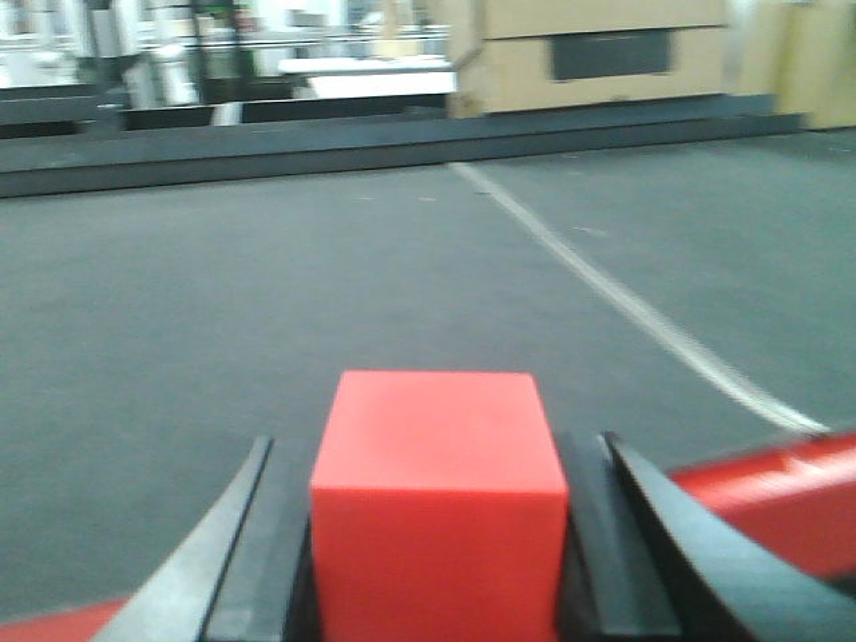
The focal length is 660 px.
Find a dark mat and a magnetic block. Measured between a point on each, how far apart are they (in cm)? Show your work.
Dark mat: at (268, 293), depth ~ 75.6 cm
Magnetic block: at (436, 495), depth ~ 8.8 cm
Offset across the image ~ 18.6 cm
Depth offset = 75.6 - 8.8 = 66.8 cm
Total distance = sqrt(offset across the image**2 + depth offset**2) = sqrt(18.6**2 + 66.8**2) = 69.3 cm
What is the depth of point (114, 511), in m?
0.43
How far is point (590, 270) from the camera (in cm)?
79.6
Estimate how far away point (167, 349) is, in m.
0.64
